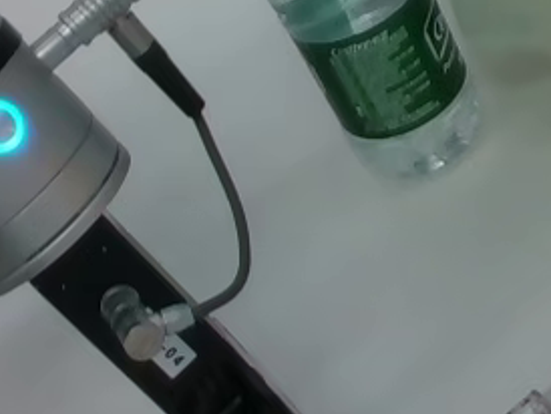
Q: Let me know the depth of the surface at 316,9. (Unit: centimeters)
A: 45.9
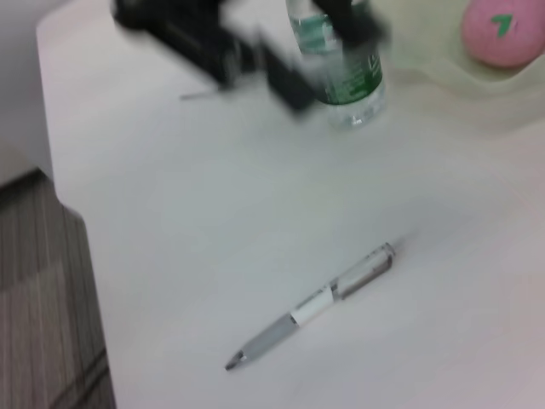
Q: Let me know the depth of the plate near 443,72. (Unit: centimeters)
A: 39.6
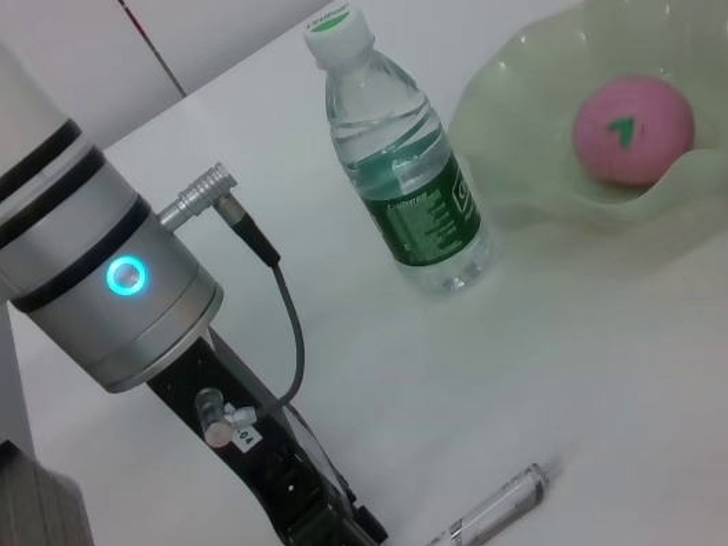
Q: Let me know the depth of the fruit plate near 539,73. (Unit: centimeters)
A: 56.6
